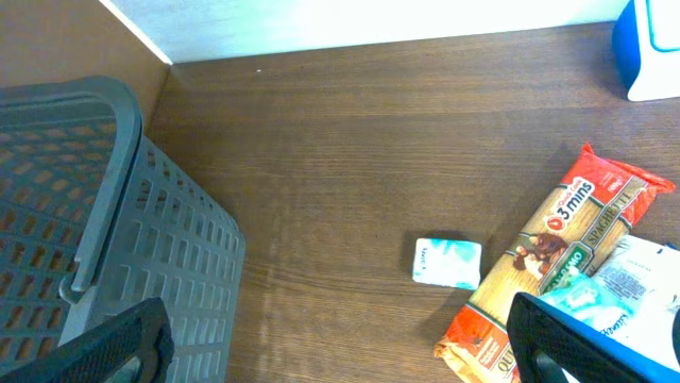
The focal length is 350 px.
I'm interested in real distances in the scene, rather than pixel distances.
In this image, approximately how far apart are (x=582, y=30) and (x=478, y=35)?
14.8 centimetres

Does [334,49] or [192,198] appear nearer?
[192,198]

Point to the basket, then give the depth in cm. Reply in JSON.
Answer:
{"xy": [96, 213], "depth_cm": 23.1}

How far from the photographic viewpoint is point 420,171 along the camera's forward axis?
495 millimetres

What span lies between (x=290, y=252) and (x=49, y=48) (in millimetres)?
467

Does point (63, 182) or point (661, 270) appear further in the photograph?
point (63, 182)

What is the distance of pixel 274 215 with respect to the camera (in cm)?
52.6

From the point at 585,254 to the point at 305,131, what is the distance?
0.418 metres

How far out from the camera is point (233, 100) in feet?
2.093

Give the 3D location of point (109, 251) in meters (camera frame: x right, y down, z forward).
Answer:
(-0.157, 0.040, 0.231)

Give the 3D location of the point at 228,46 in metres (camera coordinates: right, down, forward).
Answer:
(-0.217, -0.282, 0.661)

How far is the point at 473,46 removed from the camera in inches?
21.77

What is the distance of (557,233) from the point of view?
1.278 feet

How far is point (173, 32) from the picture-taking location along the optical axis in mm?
645

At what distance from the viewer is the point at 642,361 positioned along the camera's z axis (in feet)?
0.201

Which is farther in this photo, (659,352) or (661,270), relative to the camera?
(661,270)

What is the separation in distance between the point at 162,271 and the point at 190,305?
2.82 inches

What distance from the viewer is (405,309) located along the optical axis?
1.416 ft
